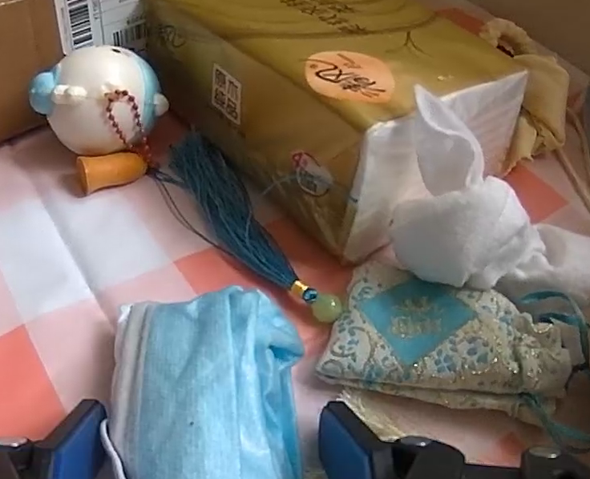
Question: Estimate how far from the lens the gold tissue pack at [325, 71] is.
Answer: The camera is separated from the gold tissue pack at [325, 71] by 18.8 centimeters.

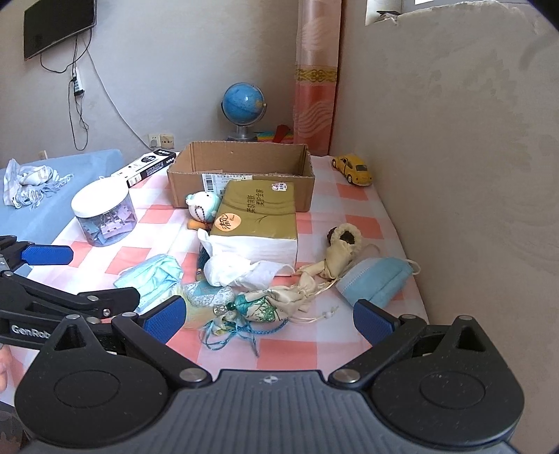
Question: Estimate how far from the lens the peach curtain at [317, 70] is.
Answer: The camera is separated from the peach curtain at [317, 70] by 78.5 centimeters.

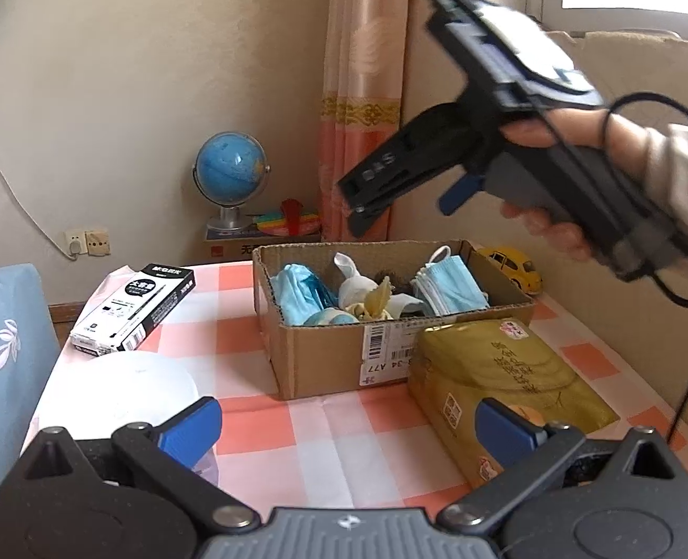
Question: Estimate how far from the lens the cardboard box at [332, 359] is.
Answer: The camera is separated from the cardboard box at [332, 359] by 27.4 centimeters.

